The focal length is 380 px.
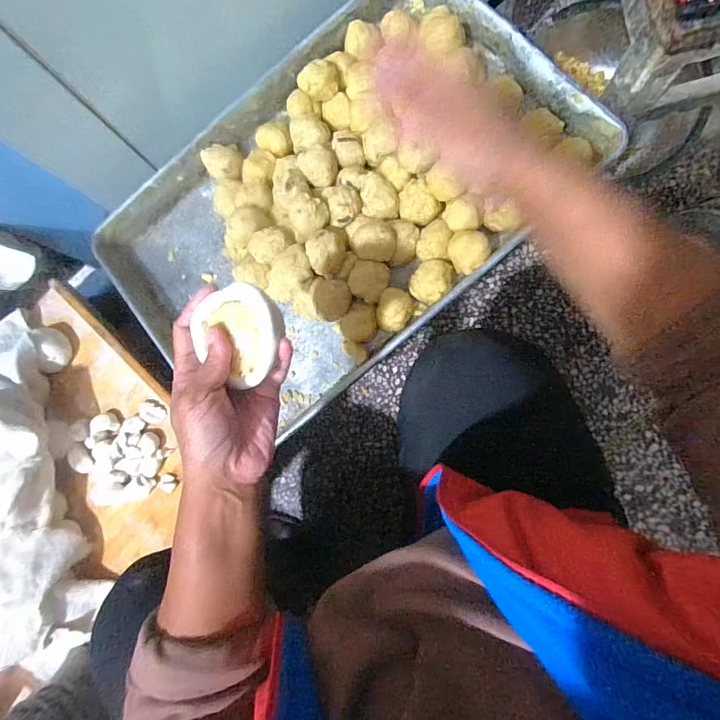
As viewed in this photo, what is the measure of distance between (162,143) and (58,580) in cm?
59.4

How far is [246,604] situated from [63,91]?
1.838 feet

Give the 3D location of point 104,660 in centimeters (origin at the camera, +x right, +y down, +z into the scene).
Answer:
(-25.0, 29.4, 37.4)

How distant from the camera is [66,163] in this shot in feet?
1.605

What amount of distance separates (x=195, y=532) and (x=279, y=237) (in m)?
0.345

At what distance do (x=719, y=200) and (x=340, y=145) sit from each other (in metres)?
0.734

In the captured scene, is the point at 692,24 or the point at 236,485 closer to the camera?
the point at 236,485

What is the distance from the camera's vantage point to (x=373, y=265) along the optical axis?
1.527 ft

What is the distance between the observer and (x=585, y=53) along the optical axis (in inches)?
27.37

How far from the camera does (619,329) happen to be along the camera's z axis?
279 millimetres

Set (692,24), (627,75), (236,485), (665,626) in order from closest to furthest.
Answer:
(665,626) → (236,485) → (692,24) → (627,75)

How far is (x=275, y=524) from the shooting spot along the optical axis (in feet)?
2.400

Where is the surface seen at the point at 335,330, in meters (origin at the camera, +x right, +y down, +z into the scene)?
(-0.032, -0.039, 0.501)

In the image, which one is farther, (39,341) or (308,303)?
(39,341)

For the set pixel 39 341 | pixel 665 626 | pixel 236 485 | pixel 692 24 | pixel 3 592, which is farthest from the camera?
pixel 39 341

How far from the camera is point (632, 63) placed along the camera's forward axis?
1.299 feet

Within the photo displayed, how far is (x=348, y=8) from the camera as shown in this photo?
513 mm

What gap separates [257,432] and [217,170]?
410mm

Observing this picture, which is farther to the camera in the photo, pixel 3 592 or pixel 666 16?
pixel 3 592

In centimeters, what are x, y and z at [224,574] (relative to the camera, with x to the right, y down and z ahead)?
(-9.8, 15.5, 27.6)

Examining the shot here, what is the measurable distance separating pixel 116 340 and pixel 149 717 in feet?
1.495

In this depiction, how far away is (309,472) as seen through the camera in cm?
75.1

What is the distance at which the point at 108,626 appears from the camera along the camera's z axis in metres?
0.379
